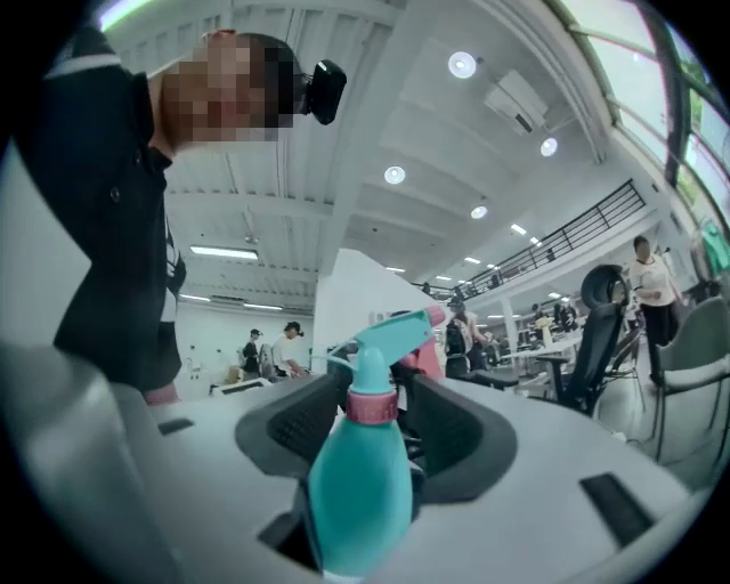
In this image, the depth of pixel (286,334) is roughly 87.0 inches.
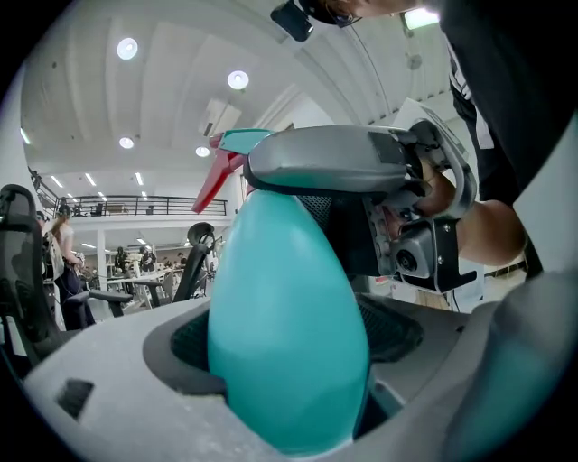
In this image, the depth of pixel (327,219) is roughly 4.5 inches.
